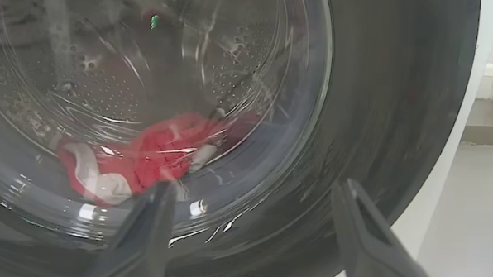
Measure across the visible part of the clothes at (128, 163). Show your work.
Real size ≈ 14.1 cm
Endpoints: (69, 177), (215, 144)
Size in the image = √((215 − 69)² + (177 − 144)²) = 150 px
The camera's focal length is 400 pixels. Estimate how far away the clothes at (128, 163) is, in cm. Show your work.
Distance from the camera = focal length × real size / size in the image = 400 × 14.1 / 150 = 37.6 cm
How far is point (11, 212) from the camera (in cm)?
32.6
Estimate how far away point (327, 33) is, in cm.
28.9
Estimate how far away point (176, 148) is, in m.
0.401
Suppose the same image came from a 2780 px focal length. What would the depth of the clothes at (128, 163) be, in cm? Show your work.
Distance from the camera = focal length × real size / size in the image = 2780 × 14.1 / 150 = 261.3 cm
